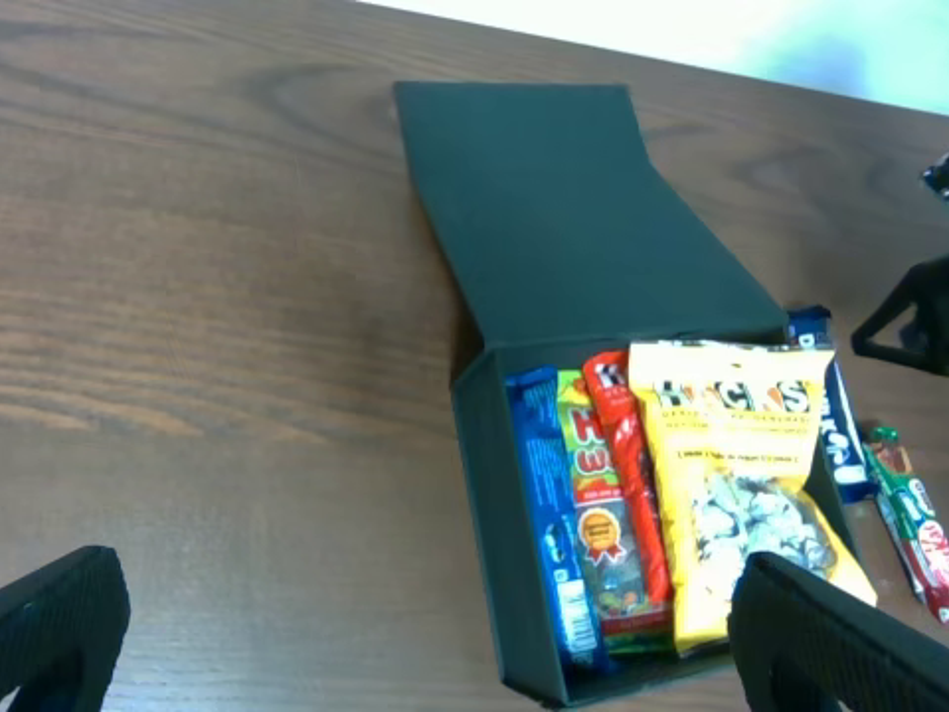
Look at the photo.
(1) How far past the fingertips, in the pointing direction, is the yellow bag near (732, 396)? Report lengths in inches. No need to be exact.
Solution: approx. 10 inches
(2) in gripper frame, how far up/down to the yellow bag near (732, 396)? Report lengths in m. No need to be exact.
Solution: down by 0.11 metres
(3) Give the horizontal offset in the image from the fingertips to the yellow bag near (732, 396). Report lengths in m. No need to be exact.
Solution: right by 0.18 metres
